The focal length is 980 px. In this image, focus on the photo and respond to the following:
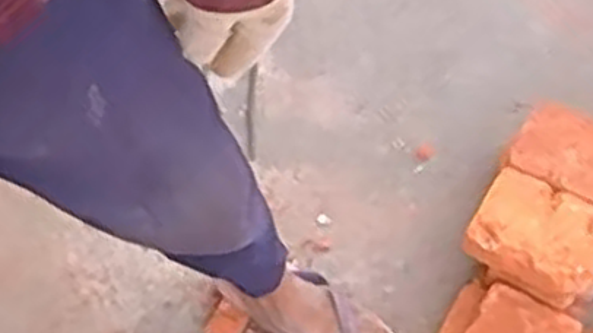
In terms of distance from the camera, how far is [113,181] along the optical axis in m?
0.620

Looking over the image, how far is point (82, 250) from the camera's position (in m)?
1.233

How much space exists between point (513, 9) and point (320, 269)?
20.50 inches

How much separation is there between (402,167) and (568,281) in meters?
0.334

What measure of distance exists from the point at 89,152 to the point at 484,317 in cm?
60.1

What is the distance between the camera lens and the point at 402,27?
140.8 cm

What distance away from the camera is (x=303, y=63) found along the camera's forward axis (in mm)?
1355

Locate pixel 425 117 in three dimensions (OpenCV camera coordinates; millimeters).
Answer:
(176, -67, 1331)

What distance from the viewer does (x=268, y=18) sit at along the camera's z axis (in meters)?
0.616

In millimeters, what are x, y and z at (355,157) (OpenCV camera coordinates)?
(79, -13, 1302)

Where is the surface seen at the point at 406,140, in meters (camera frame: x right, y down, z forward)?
(0.149, -0.035, 1.324)

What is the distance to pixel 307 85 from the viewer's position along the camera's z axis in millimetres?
1342

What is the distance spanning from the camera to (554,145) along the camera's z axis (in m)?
1.109

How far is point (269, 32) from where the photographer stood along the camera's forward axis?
24.58 inches

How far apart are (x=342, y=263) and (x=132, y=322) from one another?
0.258m

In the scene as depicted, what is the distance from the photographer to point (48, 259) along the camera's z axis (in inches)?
48.55
